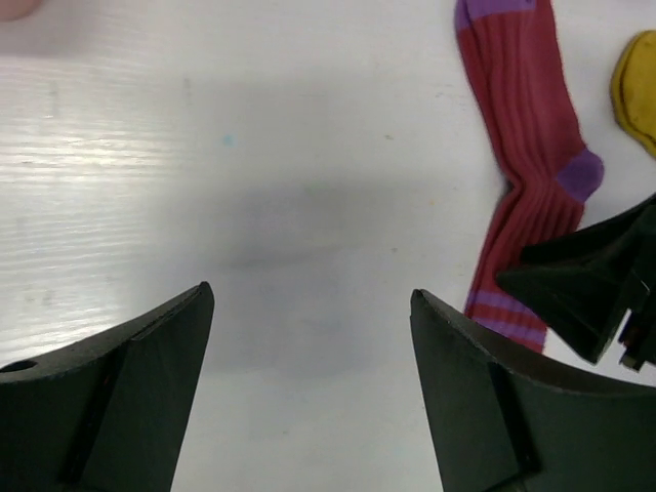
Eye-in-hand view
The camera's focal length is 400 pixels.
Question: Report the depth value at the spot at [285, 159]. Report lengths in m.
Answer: 0.243

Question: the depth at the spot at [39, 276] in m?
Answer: 0.207

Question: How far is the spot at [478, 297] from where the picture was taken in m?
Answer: 0.299

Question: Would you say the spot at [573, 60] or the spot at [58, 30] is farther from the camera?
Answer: spot at [573, 60]

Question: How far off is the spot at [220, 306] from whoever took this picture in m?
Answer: 0.242

